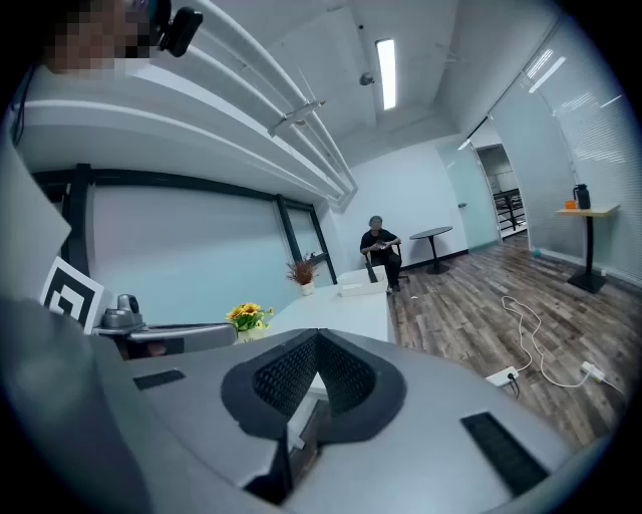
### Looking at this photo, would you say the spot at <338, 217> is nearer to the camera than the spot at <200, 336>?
no

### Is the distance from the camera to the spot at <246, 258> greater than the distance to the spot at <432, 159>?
no

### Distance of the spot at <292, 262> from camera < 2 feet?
no

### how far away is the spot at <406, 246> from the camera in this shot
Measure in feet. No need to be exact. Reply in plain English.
Maybe 10 feet.

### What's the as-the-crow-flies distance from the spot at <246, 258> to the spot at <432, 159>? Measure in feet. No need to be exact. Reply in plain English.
Best guess: 13 feet.

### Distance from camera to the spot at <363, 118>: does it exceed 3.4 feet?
yes

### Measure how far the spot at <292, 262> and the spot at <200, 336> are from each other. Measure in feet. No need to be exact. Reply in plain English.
Around 5 feet, point to point.

